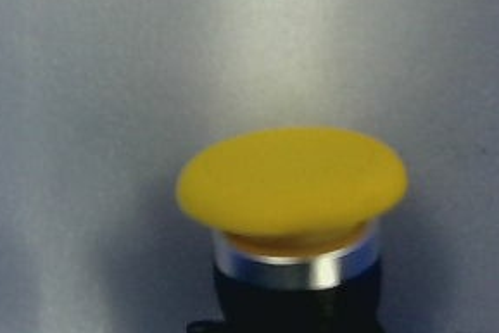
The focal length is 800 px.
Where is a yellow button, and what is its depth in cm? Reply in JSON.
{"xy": [296, 188], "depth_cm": 13.7}
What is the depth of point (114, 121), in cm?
15.7
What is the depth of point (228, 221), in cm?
13.4
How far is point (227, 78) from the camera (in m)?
0.16
